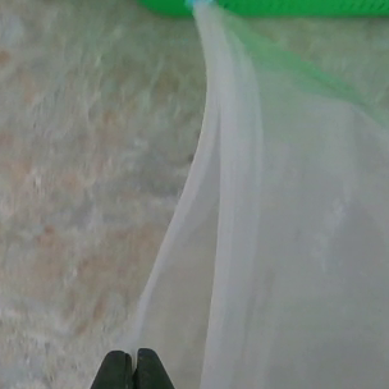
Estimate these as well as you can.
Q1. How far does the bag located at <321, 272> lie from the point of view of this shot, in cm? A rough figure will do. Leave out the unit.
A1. 29

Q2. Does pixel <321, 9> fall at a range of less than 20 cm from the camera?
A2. no

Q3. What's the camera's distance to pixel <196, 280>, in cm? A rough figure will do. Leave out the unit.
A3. 27

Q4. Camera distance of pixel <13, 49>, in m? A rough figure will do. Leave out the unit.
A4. 0.30

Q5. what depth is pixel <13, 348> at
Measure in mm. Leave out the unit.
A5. 235

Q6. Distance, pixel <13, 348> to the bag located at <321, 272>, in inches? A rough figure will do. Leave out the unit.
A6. 7

